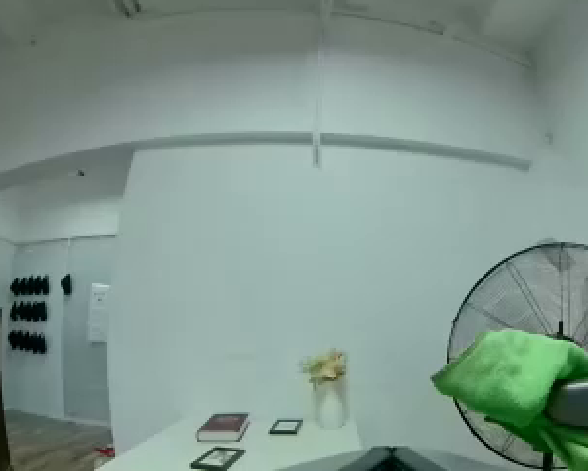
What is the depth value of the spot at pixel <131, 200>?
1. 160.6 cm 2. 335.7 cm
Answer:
1.
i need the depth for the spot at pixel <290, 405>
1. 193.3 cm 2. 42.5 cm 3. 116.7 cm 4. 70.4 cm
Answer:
3.
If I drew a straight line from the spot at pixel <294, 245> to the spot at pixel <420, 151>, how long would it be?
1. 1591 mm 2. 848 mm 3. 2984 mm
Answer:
2.
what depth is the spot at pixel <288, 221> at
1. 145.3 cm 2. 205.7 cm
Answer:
1.
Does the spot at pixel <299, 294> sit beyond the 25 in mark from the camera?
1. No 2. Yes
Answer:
2.
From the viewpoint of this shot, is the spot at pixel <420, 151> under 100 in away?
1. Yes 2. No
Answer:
1.
